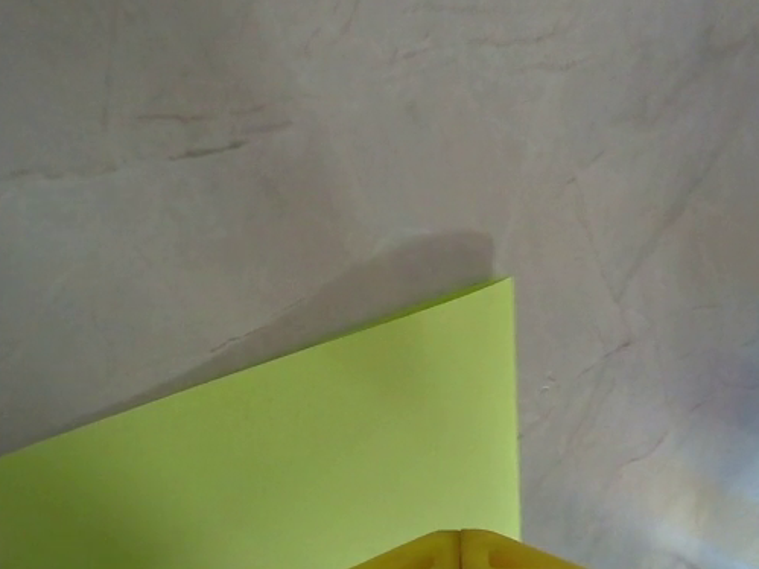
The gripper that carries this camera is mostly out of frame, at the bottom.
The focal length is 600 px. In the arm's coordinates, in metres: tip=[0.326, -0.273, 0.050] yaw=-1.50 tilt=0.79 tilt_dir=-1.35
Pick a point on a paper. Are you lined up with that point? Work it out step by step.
Paper: pixel (282, 457)
Going straight down, the gripper lands at: (347, 485)
Error right in the image ≈ -0.012 m
Error up in the image ≈ 0.012 m
Image right, in the arm's axes = (cos(yaw), sin(yaw)) = (cos(-1.50), sin(-1.50)) = (0.071, -0.997)
Image up, in the arm's axes = (-sin(yaw), cos(yaw)) = (0.997, 0.071)
Move = error right × image right + error up × image up = -0.012 × (0.071, -0.997) + 0.012 × (0.997, 0.071) = (0.011, 0.013) m
Target = tip + move = (0.326, -0.273) + (0.011, 0.013) = (0.337, -0.260) m
Length of the move = √(0.011² + 0.013²) = 0.017 m
Lined up (within 0.02 m)? 0.017 < 0.02, so yes
